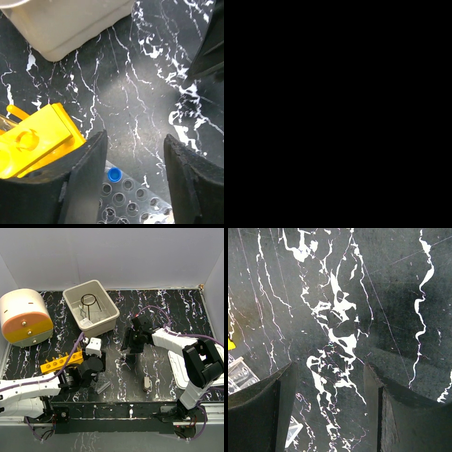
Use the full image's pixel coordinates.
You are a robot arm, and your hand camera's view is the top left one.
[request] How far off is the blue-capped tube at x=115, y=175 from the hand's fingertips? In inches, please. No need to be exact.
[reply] 5
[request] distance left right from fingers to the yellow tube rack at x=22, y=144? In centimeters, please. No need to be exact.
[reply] 10 left
